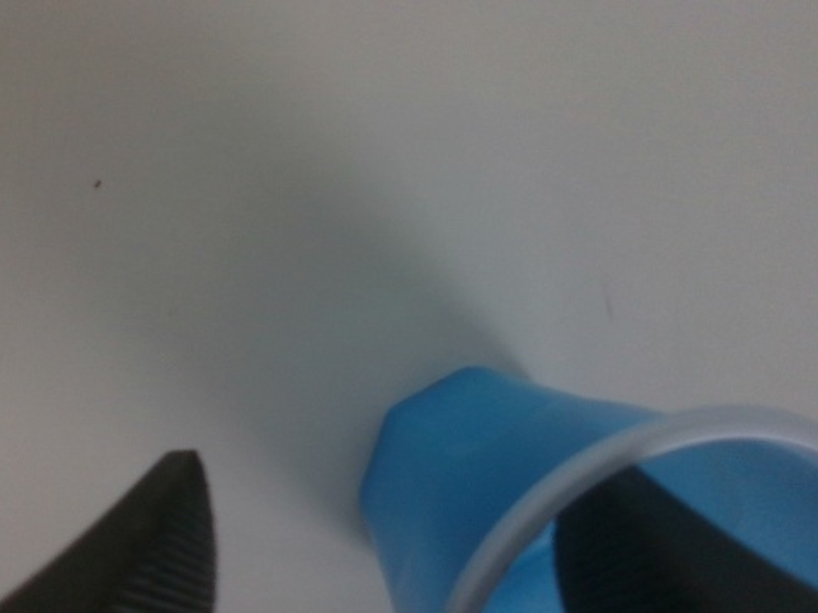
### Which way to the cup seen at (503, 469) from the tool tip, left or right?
Should be right.

